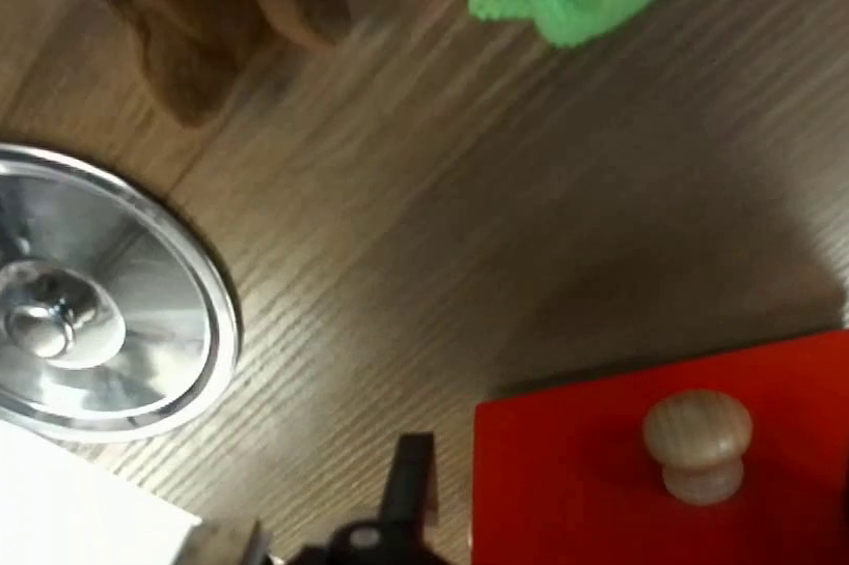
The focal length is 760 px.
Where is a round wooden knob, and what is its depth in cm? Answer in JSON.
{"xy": [699, 442], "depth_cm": 16.7}
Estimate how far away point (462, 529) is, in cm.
27.8
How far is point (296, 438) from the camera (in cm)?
24.7
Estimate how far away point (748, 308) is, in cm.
21.4
